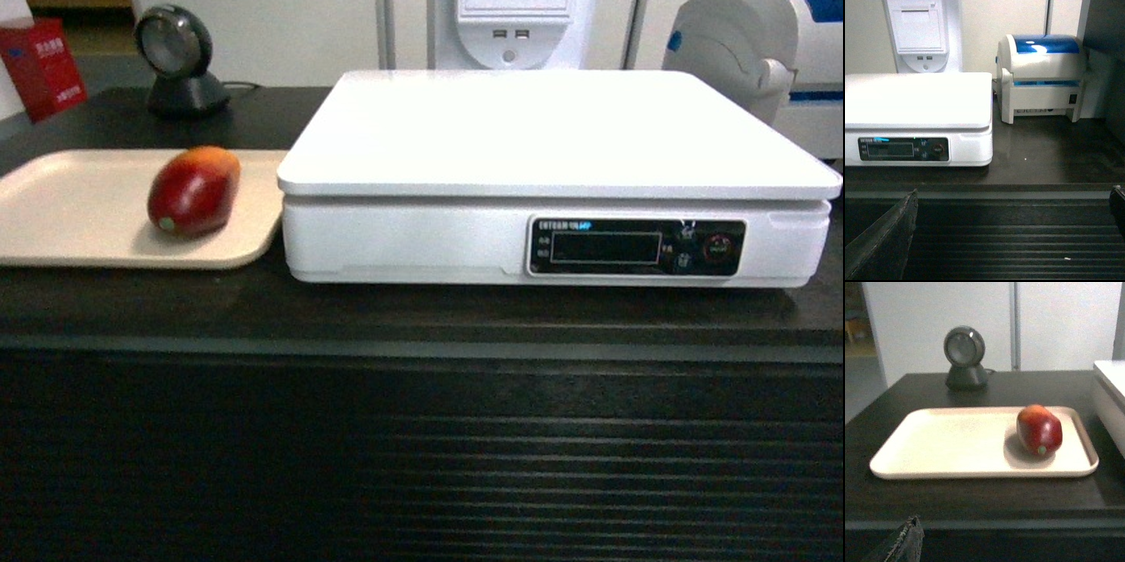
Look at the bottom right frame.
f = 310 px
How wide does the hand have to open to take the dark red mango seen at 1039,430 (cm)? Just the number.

6.2

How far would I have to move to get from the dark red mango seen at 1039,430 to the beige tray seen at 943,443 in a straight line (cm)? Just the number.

16.2

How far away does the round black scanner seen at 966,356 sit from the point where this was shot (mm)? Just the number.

695

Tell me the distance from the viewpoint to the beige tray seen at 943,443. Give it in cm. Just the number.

47.8

